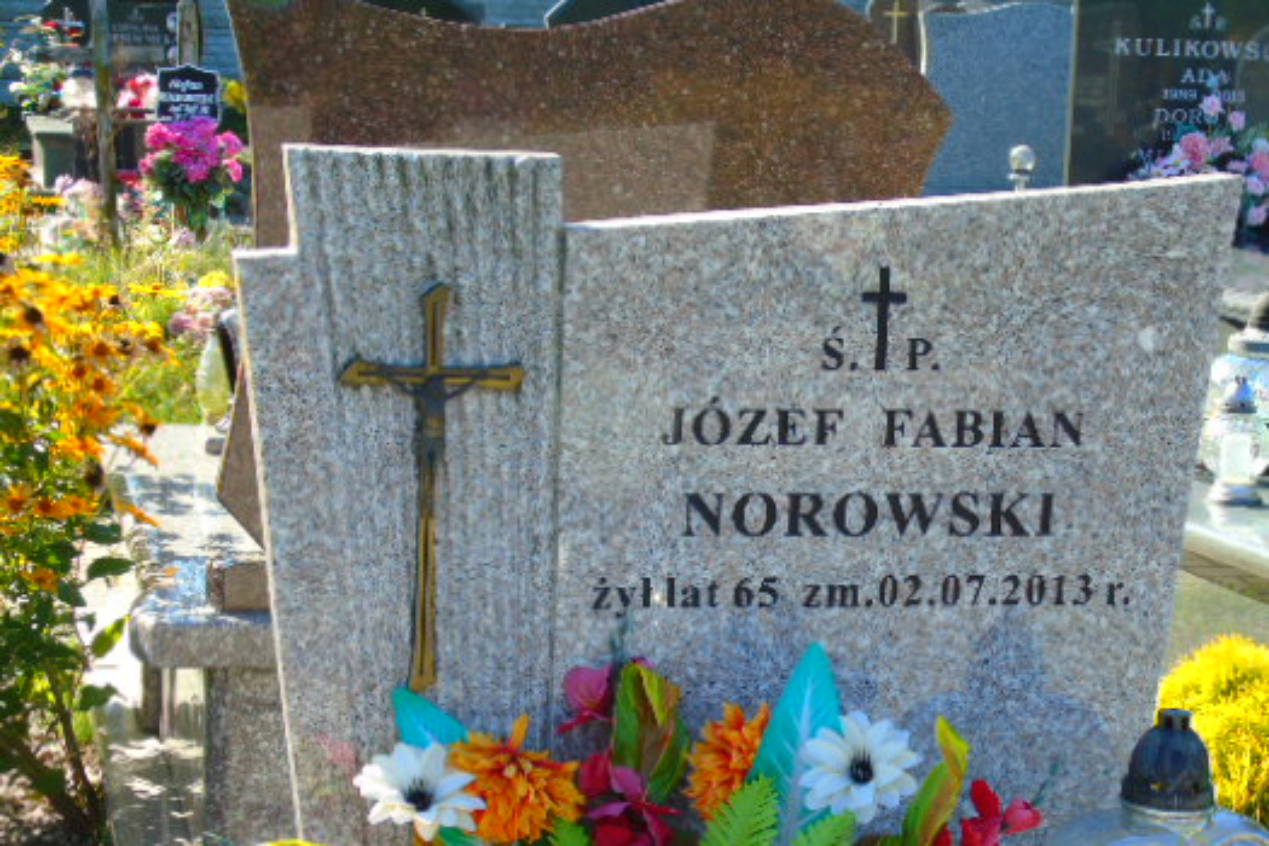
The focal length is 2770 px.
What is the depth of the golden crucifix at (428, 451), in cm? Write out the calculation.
Edges: (508, 362), (413, 691)
Real size: about 27.7 cm
Apparent size = sqrt((508 - 413)^2 + (691 - 362)^2) = 342 px
Distance = focal length * real size / apparent size = 2770 * 27.7 / 342 = 224.4 cm
